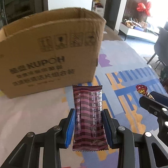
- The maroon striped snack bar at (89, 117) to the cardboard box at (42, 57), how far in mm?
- 111 millimetres
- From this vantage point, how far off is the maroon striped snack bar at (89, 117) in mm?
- 117 millimetres
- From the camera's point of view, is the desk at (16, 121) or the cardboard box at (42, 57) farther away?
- the desk
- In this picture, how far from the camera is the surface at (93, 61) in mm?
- 160 millimetres
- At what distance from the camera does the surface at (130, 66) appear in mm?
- 267 millimetres
